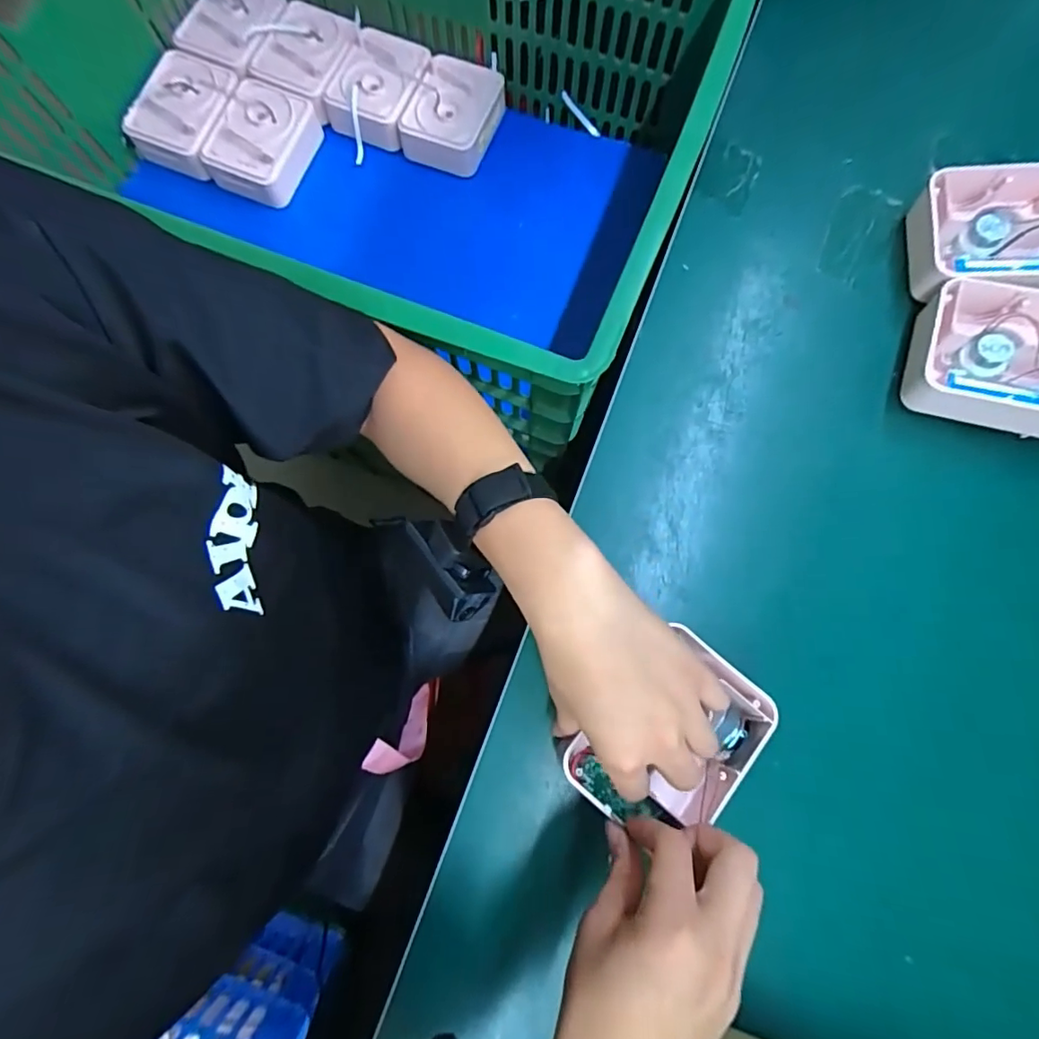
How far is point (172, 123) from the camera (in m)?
0.621
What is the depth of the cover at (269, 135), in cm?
64.0
